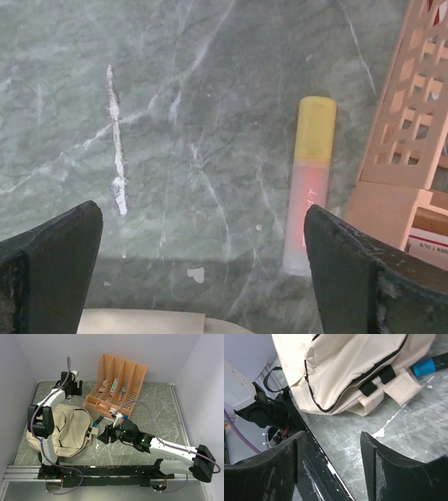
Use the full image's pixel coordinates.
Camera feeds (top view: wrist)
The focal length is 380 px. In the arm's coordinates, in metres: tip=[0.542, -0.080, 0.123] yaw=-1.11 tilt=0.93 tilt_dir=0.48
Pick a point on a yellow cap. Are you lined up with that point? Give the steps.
Yellow cap: at (316, 129)
Where the gripper would land if lowered straight down: (213, 196)
Gap right in the image ~ 0.066 m
Gap up in the image ~ 0.044 m
Image right, in the arm's axes = (cos(yaw), sin(yaw)) = (cos(-1.11), sin(-1.11)) = (0.445, -0.896)
Image up, in the arm's axes = (-sin(yaw), cos(yaw)) = (0.896, 0.445)
Move = gap right * image right + gap up * image up = 0.066 * (0.445, -0.896) + 0.044 * (0.896, 0.445) = (0.069, -0.040) m
Target = tip + move = (0.542, -0.080) + (0.069, -0.040) = (0.611, -0.120) m
Length of the move = sqrt(0.069**2 + (-0.040)**2) = 0.080 m
Lined up (within 0.02 m)? 0.080 >= 0.02, so no
